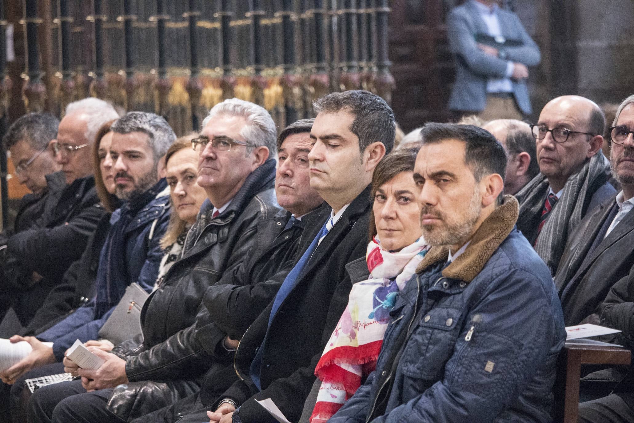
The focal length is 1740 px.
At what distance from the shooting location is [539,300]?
13.5ft

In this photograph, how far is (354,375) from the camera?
4980mm

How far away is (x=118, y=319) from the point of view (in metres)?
7.68

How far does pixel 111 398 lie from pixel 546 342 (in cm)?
291

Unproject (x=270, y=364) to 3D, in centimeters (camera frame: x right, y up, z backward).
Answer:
(-15, -49, -557)

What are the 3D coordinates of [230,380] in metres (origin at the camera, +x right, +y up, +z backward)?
(-0.30, -0.59, -6.11)

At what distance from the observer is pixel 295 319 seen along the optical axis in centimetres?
551

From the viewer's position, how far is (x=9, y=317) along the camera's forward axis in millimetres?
9992

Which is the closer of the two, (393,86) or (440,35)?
(393,86)

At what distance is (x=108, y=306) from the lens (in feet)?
27.9

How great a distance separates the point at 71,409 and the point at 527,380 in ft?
10.2

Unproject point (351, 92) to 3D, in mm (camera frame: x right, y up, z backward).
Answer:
(113, 387, -5680)

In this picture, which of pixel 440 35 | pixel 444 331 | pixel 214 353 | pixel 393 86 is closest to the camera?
pixel 444 331

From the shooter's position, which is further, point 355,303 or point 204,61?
point 204,61

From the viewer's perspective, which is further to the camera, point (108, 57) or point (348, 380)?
point (108, 57)

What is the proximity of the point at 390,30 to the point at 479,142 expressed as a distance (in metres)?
10.4

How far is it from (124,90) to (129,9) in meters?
0.57

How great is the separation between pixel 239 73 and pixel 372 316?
7533 mm

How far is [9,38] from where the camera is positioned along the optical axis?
1413 centimetres

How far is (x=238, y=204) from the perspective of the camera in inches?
271

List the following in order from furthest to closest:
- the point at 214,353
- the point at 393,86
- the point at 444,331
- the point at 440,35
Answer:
1. the point at 440,35
2. the point at 393,86
3. the point at 214,353
4. the point at 444,331

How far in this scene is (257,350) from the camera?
567cm

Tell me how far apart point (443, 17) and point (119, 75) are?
338cm
